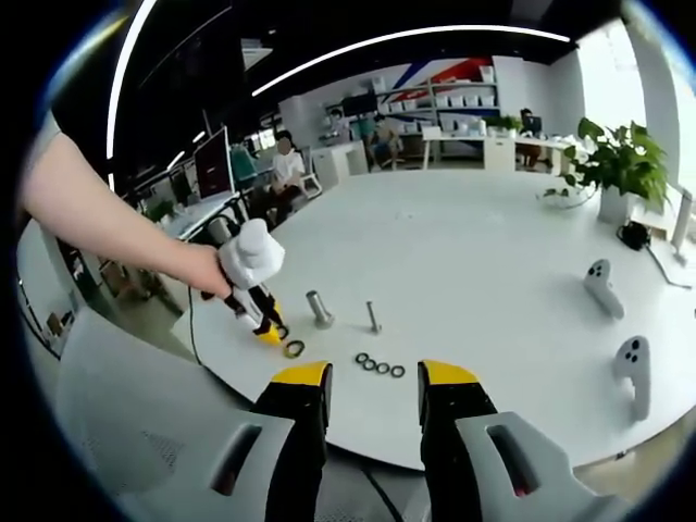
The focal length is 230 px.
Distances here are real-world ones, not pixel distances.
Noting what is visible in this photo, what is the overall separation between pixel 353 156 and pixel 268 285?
12.236 ft

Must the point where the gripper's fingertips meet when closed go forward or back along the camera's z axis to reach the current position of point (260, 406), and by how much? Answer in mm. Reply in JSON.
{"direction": "back", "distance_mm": 62}

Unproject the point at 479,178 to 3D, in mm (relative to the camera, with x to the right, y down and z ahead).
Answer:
(487, -356, 869)

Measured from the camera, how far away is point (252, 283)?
26.3 centimetres

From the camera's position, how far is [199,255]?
0.779 ft

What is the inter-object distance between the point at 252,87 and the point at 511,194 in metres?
5.669

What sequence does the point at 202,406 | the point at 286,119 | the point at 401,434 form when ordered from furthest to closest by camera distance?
the point at 286,119 > the point at 202,406 > the point at 401,434

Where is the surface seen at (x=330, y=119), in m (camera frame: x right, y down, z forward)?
(-0.850, -3.333, 4.627)

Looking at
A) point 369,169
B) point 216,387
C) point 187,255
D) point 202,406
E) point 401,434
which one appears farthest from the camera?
point 369,169

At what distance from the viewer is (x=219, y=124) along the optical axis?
12.508ft

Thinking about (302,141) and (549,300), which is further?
(302,141)

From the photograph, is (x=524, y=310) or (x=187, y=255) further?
(x=524, y=310)

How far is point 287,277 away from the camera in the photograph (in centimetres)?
51.4

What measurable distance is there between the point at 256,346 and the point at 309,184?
2383 mm

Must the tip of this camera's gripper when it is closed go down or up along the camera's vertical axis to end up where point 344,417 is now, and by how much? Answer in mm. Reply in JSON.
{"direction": "down", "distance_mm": 132}

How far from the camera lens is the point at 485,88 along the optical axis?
330.3 cm

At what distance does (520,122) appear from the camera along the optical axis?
2193 mm

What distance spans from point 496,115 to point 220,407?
5.446 m

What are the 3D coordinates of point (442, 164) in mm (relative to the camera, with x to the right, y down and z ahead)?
(1468, -1872, 4036)

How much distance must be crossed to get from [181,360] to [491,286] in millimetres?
568

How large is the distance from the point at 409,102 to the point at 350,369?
5.557 meters

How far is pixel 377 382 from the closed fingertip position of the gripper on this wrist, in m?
0.170

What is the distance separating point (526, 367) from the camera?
0.729 feet

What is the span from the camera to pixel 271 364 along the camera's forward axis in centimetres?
31.4

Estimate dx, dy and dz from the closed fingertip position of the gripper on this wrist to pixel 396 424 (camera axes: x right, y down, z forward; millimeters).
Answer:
(23, 130, 85)

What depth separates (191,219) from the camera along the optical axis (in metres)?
0.636
